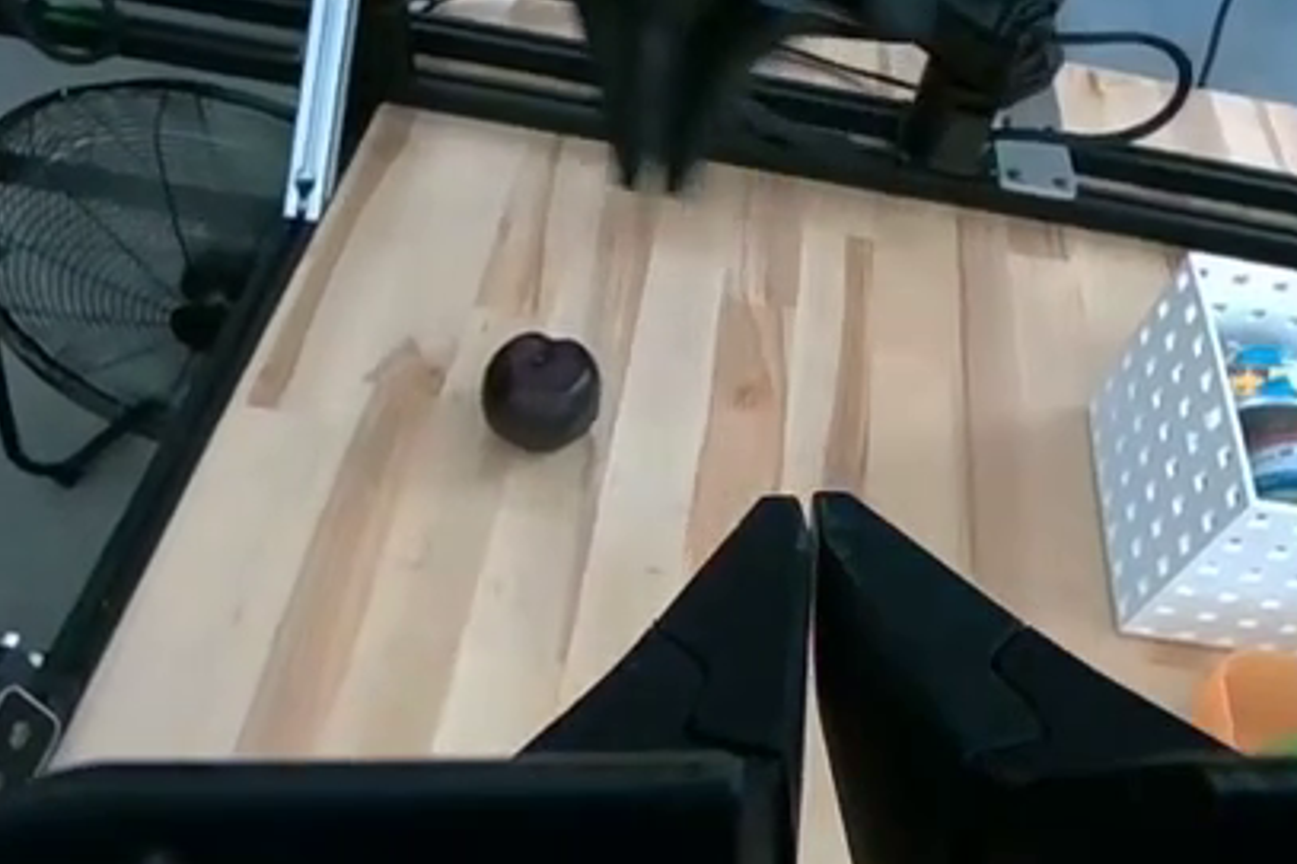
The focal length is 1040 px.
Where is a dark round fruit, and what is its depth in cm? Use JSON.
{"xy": [536, 393], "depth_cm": 48.4}
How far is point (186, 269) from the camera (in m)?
1.162
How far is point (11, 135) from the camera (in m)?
1.057
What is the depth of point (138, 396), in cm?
132.6
